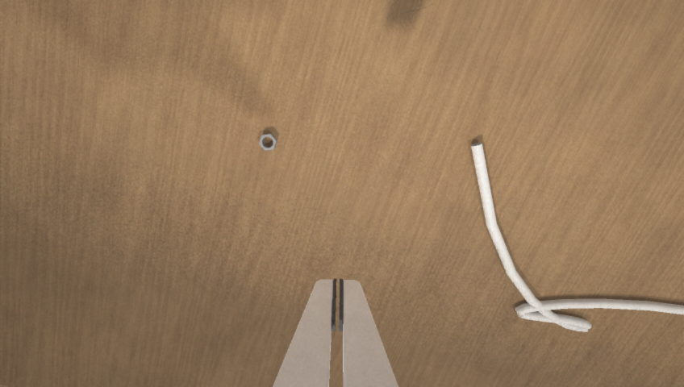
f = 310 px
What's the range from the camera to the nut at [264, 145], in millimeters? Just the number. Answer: 195
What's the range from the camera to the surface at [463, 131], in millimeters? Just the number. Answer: 197
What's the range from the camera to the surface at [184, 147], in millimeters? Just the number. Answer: 198
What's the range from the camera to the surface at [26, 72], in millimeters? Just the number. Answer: 183
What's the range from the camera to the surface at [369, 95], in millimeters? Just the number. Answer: 190
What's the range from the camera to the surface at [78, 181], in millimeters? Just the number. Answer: 203
